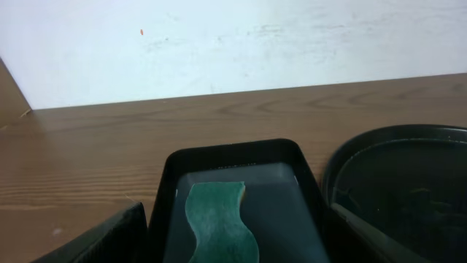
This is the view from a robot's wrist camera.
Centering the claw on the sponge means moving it 8 millimetres to the left and 126 millimetres down.
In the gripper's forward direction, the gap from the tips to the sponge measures 90 millimetres.
